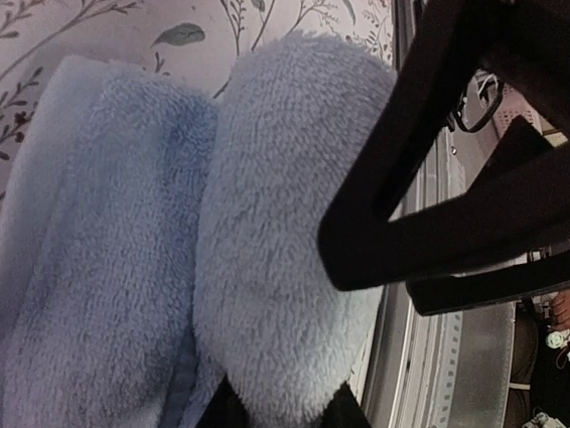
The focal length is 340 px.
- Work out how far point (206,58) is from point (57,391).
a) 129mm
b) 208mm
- a)
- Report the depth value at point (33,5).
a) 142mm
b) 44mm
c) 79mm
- c)
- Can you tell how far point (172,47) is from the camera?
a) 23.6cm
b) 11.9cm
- b)
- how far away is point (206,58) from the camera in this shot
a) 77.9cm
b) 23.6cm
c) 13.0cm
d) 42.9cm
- c)
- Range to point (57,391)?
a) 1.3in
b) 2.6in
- b)
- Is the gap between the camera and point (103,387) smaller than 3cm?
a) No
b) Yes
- a)
